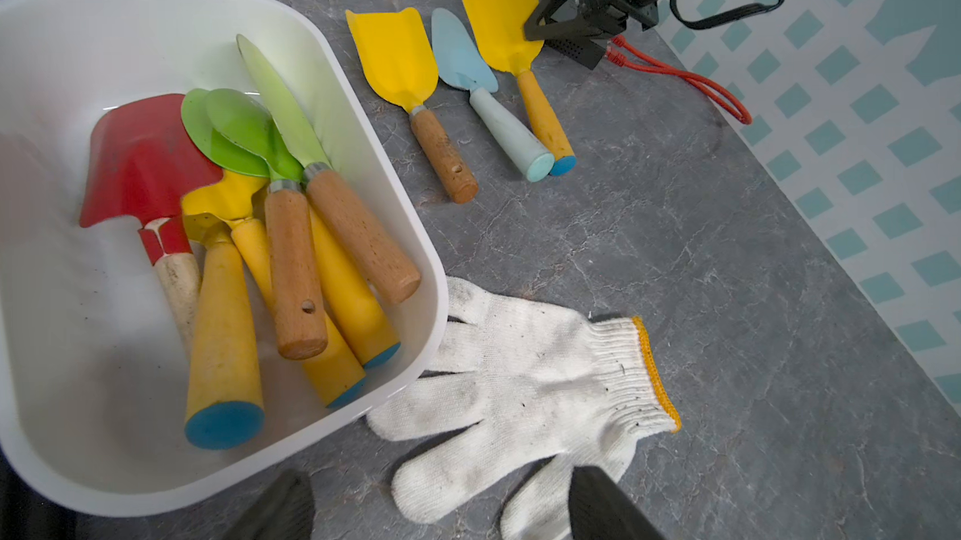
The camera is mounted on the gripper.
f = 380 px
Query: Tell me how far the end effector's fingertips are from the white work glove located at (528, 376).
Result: Roughly 16.1 cm.
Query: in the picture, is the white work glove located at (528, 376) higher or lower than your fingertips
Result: The white work glove located at (528, 376) is higher in the picture.
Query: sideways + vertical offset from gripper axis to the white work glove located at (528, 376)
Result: The alignment correction needed for the white work glove located at (528, 376) in the gripper's own frame is 6.0 cm to the right and 7.6 cm down.
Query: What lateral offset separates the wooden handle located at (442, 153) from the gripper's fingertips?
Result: For the wooden handle located at (442, 153): 0.5 cm to the right.
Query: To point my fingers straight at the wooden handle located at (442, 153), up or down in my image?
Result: I'd say up.
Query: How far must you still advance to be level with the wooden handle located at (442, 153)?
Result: About 22.9 cm, forward only.
